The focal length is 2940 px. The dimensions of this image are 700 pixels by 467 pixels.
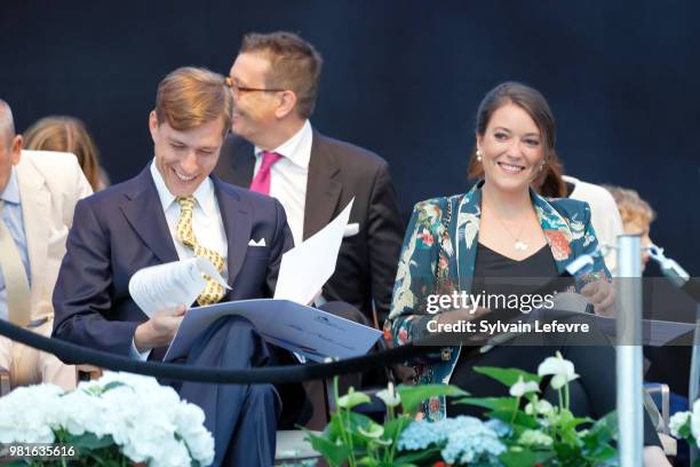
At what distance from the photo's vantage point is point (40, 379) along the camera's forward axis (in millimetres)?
9086

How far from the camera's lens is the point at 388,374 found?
8.57 m

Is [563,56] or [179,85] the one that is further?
[563,56]

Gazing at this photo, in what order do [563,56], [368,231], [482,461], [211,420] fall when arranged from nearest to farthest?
1. [482,461]
2. [211,420]
3. [368,231]
4. [563,56]

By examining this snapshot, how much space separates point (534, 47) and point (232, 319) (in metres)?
5.39

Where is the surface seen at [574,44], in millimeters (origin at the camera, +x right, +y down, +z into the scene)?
(990, -834, 12945)

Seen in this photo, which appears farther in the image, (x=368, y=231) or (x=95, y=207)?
(x=368, y=231)

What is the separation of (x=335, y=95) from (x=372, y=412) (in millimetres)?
4005

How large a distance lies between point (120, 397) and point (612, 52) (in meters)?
7.06

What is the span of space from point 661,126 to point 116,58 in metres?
2.43

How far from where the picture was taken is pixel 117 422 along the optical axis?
612 centimetres

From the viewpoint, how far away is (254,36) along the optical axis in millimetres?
11219

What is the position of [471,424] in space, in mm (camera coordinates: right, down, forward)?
(254, 397, 6125)

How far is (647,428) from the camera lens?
748 cm

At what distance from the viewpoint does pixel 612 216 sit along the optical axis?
1030 cm

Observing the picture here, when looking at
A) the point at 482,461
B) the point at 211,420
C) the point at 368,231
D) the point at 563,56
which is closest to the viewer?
the point at 482,461

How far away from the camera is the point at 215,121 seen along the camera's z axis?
8469mm

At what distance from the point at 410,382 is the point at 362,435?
2989 mm

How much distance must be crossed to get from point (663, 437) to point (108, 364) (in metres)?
2.68

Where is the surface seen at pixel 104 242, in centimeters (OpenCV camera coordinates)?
(-70, 2, 837)

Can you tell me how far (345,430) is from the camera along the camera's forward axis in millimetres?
6105

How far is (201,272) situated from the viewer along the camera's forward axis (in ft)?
24.8

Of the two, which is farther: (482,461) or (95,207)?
(95,207)
